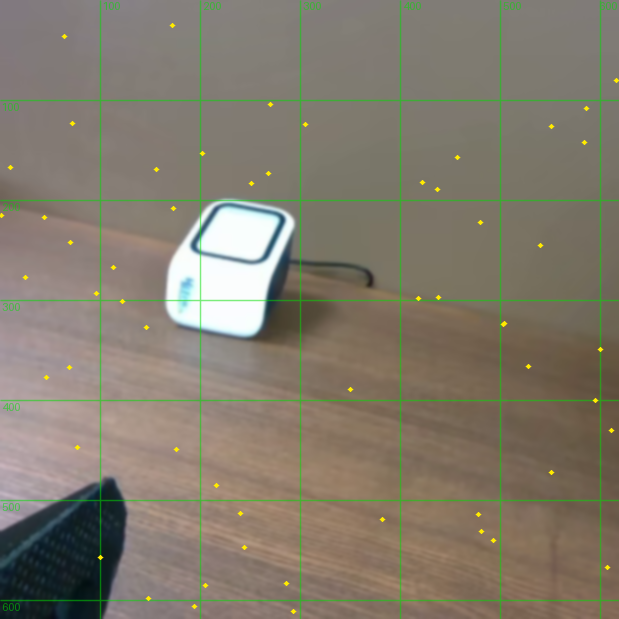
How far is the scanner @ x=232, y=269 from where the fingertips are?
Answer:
41.6 cm
